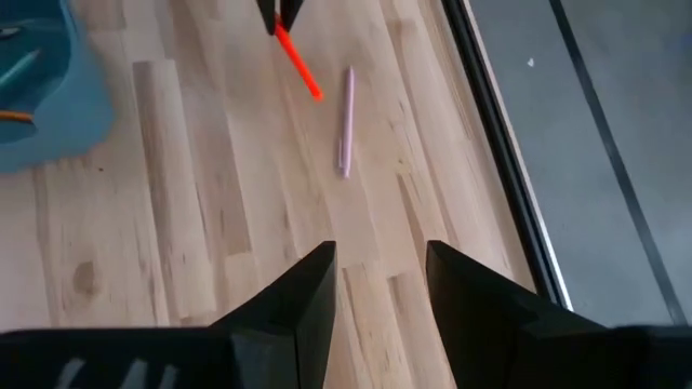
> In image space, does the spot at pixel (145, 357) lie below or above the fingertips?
below
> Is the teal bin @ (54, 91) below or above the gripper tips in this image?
above
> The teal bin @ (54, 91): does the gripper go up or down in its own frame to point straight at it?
up
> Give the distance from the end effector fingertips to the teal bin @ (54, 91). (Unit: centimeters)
28.4
